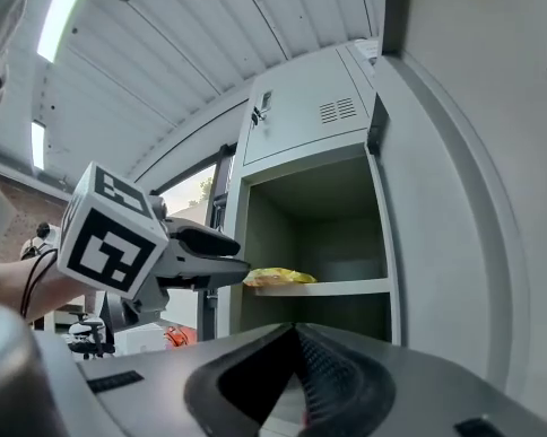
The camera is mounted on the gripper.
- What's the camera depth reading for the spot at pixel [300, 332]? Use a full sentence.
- The distance from the camera to the spot at pixel [300, 332] is 8.7 centimetres.
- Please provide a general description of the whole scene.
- The photo looks up at a tall, light grey metal cabinet with a closed, vented upper door and open compartments beneath it, and a shiny yellow packet rests on a shelf. On the left, an arm extends towards the cabinet beside a gripper device bearing a white cube with black square markers. A white ribbed ceiling with bright strip lights is overhead, and dark gripper fingers are visible at the bottom edge.
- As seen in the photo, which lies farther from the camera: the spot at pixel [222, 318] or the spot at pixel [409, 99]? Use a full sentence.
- Looking at the spot at pixel [222, 318] and the spot at pixel [409, 99], the one further back is the spot at pixel [222, 318].
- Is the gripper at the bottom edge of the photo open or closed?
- It appears partly open.
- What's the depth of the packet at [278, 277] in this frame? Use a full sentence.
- The depth of the packet at [278, 277] is 25.0 centimetres.
